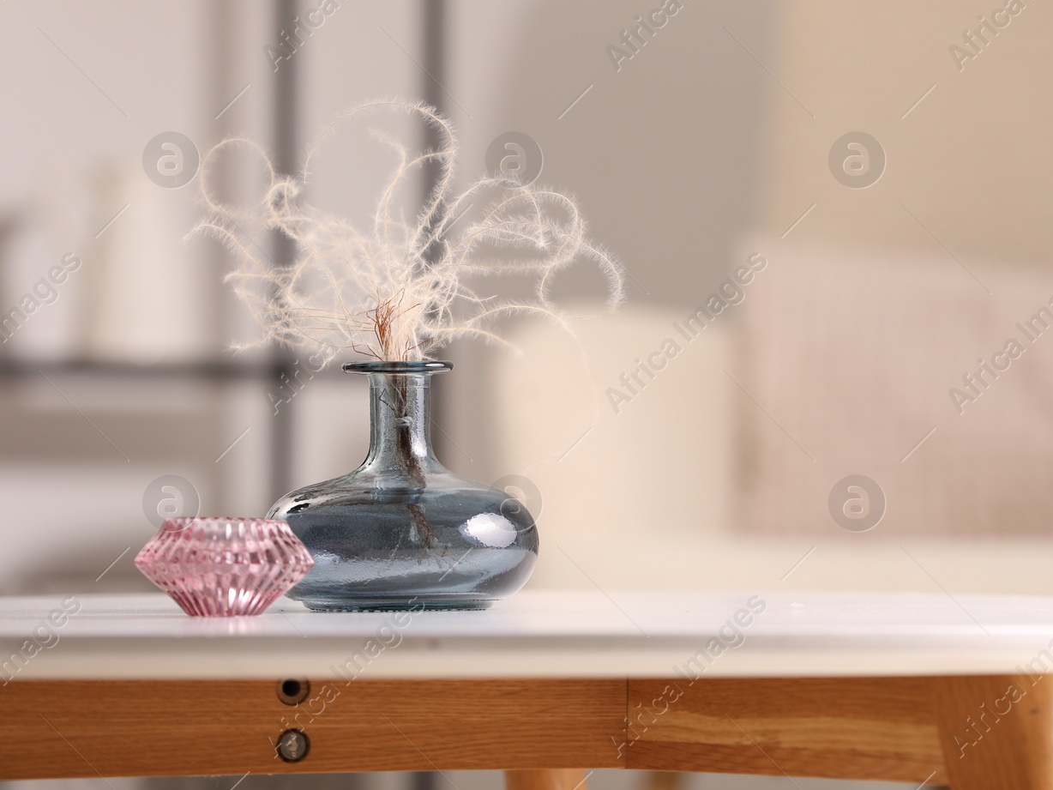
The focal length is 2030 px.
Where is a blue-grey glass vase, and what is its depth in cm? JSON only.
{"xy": [408, 517], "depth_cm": 107.1}
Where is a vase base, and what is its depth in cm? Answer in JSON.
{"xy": [398, 605], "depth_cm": 107.3}
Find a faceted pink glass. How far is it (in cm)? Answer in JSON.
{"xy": [224, 563], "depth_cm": 105.6}
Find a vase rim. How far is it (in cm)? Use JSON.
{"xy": [397, 366], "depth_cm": 113.2}
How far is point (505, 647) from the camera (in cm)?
91.3
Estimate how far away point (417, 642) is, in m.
0.922
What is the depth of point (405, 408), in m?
1.135
